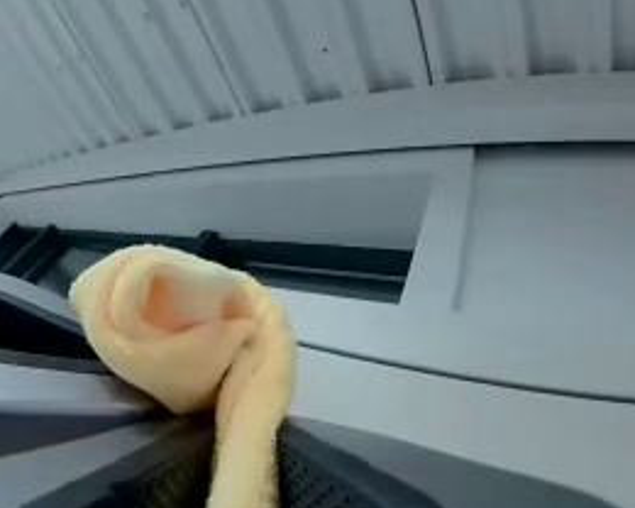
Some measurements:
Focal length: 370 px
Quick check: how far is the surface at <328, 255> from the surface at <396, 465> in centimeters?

Estimated: 123cm.

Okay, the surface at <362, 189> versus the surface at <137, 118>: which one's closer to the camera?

Going with the surface at <362, 189>.

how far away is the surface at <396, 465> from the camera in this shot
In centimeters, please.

About 8cm.

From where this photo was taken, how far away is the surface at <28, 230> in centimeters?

The depth is 279cm.

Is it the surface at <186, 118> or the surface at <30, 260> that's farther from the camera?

The surface at <30, 260> lies farther out.

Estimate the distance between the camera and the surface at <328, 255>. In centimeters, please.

The camera is 131cm from the surface at <328, 255>.

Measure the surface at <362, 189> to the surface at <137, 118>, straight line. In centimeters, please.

Roughly 126cm.

